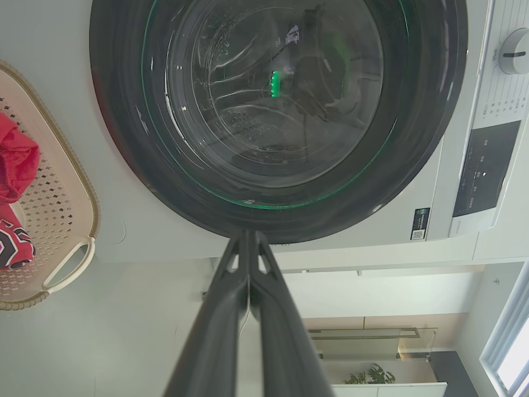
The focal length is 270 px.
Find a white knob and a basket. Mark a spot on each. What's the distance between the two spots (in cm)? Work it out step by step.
White knob: at (523, 61), depth ≈ 25.5 cm
Basket: at (58, 208), depth ≈ 38.8 cm
Difference in the image plane ≈ 57.4 cm
Depth difference = 38.8 - 25.5 = 13.3 cm
Distance = √(difference in the image plane² + depth difference²) = √(57.4² + 13.3²) = 58.9 cm
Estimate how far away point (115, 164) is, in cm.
42.2
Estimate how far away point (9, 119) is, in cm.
33.0
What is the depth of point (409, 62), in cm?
26.8
